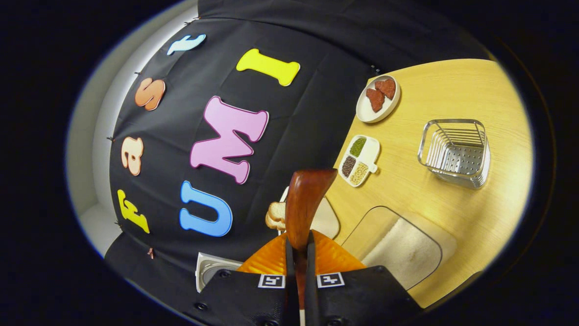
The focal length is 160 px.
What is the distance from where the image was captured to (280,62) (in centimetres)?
61.0

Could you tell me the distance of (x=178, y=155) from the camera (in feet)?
2.071

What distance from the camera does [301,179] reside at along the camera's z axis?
9.8 centimetres

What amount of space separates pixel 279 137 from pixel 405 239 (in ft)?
2.015

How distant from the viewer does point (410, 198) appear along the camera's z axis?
0.234 m

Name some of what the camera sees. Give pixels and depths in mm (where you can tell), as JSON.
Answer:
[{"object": "clear rice container", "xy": [401, 248]}, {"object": "table", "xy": [474, 217]}, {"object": "wire chopstick holder", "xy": [455, 150]}, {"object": "wooden spoon", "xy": [305, 198], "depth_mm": 100}]

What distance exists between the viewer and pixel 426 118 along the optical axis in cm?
22.8

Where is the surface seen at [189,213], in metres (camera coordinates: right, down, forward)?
(-0.540, 0.304, 0.673)

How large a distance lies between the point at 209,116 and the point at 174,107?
24.3 cm

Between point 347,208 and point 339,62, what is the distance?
78.8 centimetres

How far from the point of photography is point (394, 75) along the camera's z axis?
0.345 metres

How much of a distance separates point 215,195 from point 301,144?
19.24 inches

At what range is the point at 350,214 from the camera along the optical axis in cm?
40.4

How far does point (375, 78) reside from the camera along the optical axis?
0.409m

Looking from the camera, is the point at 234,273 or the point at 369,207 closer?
the point at 234,273

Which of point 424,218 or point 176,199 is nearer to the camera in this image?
point 424,218

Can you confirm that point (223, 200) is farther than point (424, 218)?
Yes

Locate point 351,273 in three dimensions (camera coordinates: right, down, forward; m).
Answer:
(0.033, 0.070, 0.061)
